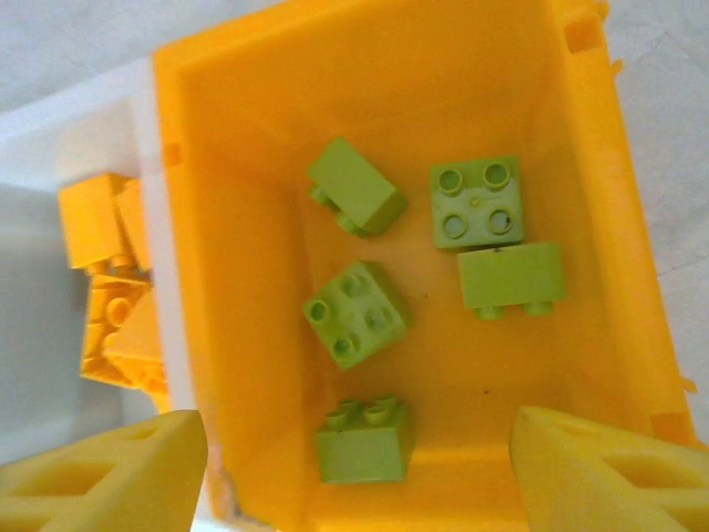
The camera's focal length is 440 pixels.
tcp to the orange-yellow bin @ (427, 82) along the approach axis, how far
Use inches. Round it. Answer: 4 inches along the approach axis.
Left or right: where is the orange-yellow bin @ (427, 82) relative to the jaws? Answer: Right, that's it.
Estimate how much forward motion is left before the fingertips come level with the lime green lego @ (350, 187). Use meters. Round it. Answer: Estimated 0.09 meters.
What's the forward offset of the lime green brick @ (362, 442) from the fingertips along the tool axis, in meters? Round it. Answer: 0.04 meters more.
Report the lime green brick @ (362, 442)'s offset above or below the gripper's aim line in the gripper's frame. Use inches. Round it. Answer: You'd move 2 inches down.
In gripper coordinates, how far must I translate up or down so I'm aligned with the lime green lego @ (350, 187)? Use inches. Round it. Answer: Go 1 inch up.
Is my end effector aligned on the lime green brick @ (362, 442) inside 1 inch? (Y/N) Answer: N
